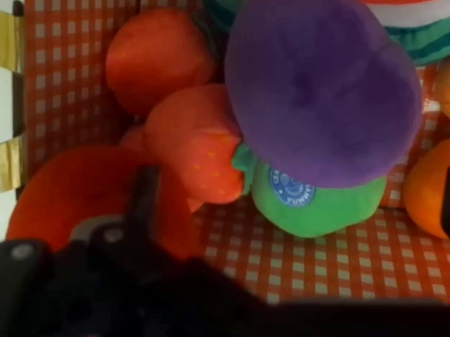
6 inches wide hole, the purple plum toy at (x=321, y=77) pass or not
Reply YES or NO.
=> YES
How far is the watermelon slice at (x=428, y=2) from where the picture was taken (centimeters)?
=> Looks like 21.9 centimeters.
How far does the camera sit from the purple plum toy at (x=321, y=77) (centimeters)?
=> That's 16.9 centimeters.
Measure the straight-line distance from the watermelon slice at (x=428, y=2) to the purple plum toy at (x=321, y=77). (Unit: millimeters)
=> I get 83 millimeters.
